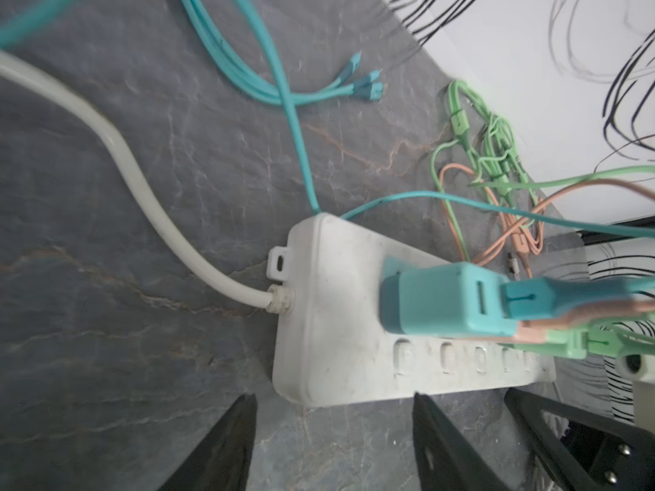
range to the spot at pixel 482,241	28.9 centimeters
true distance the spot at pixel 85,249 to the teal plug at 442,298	13.2 centimeters
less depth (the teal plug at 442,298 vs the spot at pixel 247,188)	the teal plug at 442,298
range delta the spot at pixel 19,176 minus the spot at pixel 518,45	-22.8 centimeters
